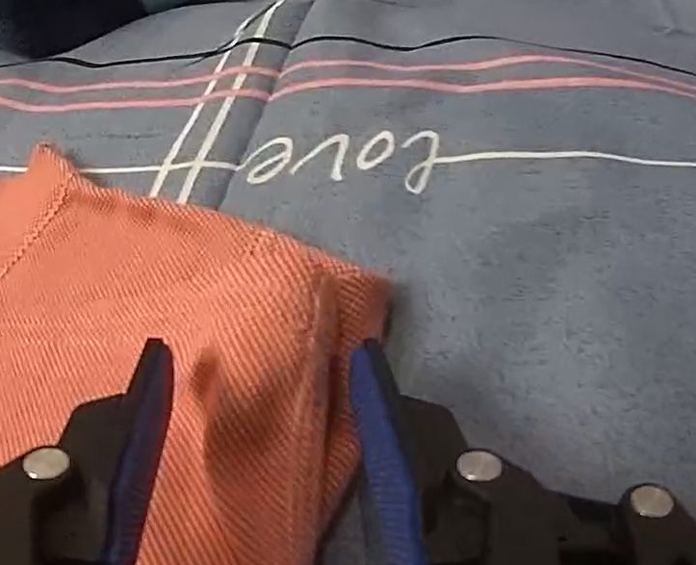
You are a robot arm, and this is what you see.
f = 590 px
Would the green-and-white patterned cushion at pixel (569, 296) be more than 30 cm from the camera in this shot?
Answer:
There isn't a green-and-white patterned cushion in this view.
